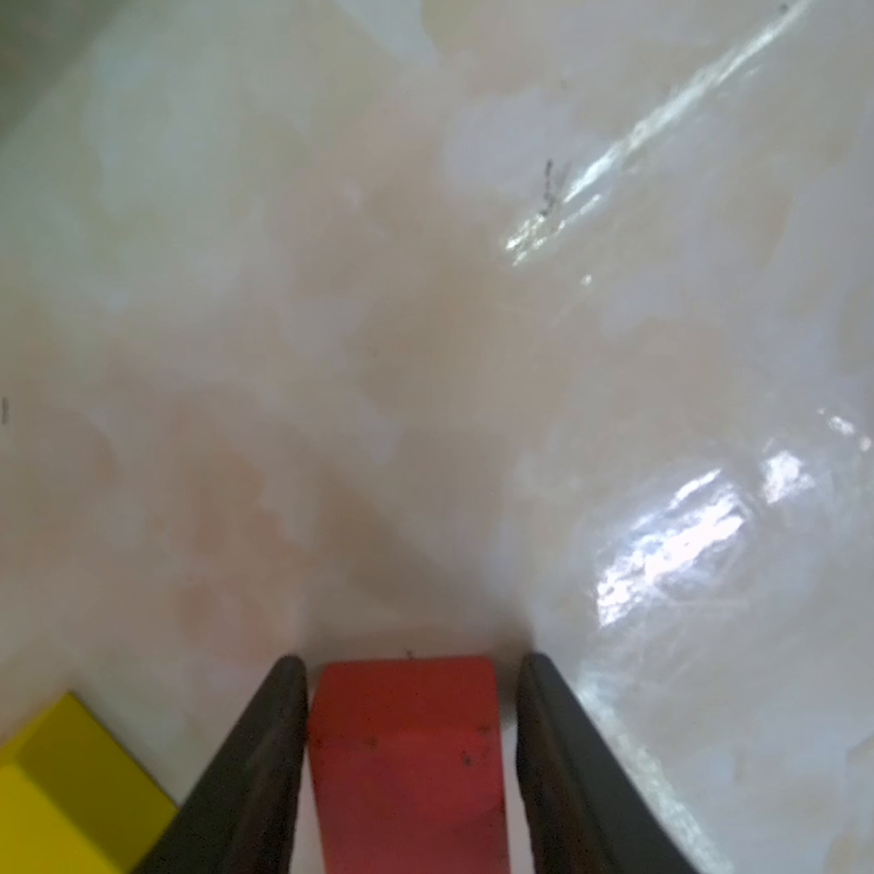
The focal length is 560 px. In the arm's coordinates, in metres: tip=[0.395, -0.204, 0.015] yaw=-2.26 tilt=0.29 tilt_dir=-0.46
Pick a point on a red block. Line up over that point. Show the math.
Red block: at (406, 761)
Spot straight below the gripper: (415, 680)
Offset right in the picture ≈ -0.001 m
Offset up in the picture ≈ -0.003 m
Picture right, in the arm's axes = (cos(yaw), sin(yaw)) = (cos(-2.26), sin(-2.26)) = (-0.636, -0.772)
Picture up, in the arm's axes = (-sin(yaw), cos(yaw)) = (0.772, -0.636)
Move = offset right × picture right + offset up × picture up = -0.001 × (-0.636, -0.772) + (-0.003) × (0.772, -0.636) = (-0.002, 0.003) m
Target = tip + move = (0.395, -0.204) + (-0.002, 0.003) = (0.393, -0.201) m
Length of the move = √((-0.002)² + 0.003²) = 0.004 m
Lined up before the move (within 0.02 m)? 0.004 < 0.02, so yes
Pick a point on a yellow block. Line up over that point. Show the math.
Yellow block: at (56, 806)
Spot straight below the gripper: (415, 680)
Offset right in the picture ≈ -0.058 m
Offset up in the picture ≈ -0.015 m
Picture right, in the arm's axes = (cos(yaw), sin(yaw)) = (cos(-2.26), sin(-2.26)) = (-0.636, -0.772)
Picture up, in the arm's axes = (-sin(yaw), cos(yaw)) = (0.772, -0.636)
Move = offset right × picture right + offset up × picture up = -0.058 × (-0.636, -0.772) + (-0.015) × (0.772, -0.636) = (0.025, 0.054) m
Target = tip + move = (0.395, -0.204) + (0.025, 0.054) = (0.420, -0.150) m
Length of the move = √(0.025² + 0.054²) = 0.060 m
Lined up before the move (within 0.02 m)? 0.060 ≥ 0.02, so no
